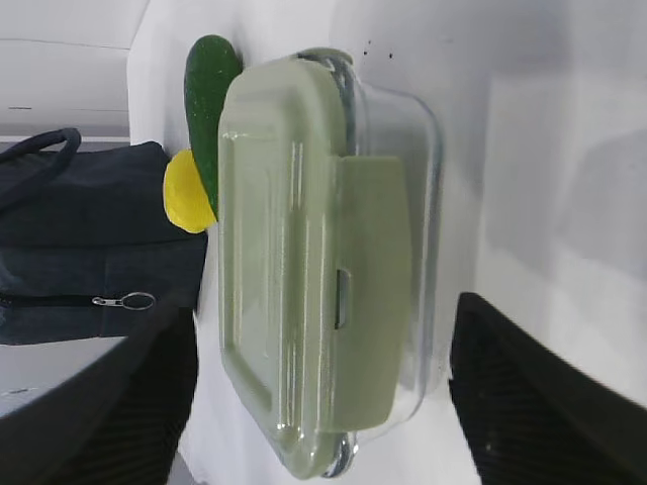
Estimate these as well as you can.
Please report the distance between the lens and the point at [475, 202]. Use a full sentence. In this image, the depth of the point at [475, 202] is roughly 16.5 centimeters.
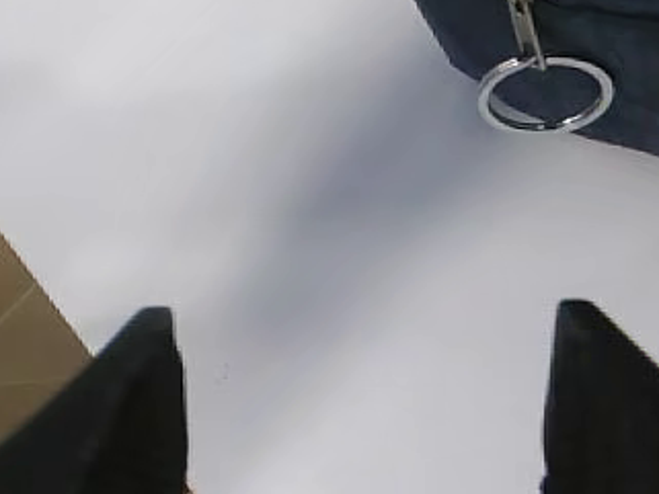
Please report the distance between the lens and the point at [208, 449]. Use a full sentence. In this image, the depth of the point at [208, 449] is roughly 29.3 centimeters.
